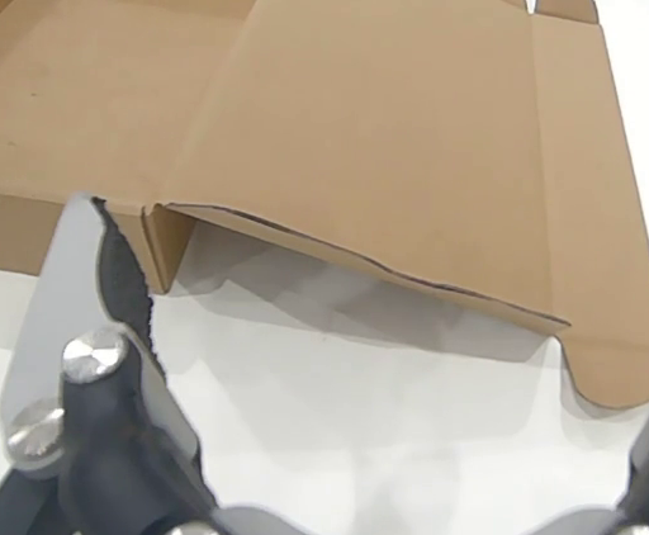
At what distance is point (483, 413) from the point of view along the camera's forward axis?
0.294 meters

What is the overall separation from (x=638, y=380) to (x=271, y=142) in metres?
0.216

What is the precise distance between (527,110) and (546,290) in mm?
145

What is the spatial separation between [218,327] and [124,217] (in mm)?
75

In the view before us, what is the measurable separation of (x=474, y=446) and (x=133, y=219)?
0.182m

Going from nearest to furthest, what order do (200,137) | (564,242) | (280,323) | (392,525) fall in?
1. (392,525)
2. (200,137)
3. (280,323)
4. (564,242)

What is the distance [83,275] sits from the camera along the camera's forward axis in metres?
0.105

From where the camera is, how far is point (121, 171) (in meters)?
0.368

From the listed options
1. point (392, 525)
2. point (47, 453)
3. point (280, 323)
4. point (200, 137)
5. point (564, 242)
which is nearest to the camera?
point (47, 453)

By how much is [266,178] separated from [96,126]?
6.12 inches

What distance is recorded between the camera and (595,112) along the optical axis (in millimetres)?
406

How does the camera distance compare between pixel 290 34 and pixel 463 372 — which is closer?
pixel 463 372

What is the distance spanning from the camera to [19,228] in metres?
0.299

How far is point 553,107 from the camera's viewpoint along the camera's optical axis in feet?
1.330

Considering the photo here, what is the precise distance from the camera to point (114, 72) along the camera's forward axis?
41.4 cm

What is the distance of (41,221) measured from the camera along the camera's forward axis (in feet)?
0.951

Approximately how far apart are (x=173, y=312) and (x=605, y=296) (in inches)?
8.95

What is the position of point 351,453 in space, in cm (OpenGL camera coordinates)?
(1.3, -8.1, -28.5)

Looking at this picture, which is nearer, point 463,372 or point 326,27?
point 463,372

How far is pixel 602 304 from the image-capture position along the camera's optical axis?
0.319 metres

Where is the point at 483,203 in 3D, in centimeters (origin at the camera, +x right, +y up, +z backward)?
(8.7, 3.4, -32.4)

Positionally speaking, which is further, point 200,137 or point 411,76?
point 411,76

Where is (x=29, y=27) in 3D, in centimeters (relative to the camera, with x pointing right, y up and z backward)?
(-20.8, 16.8, -43.8)
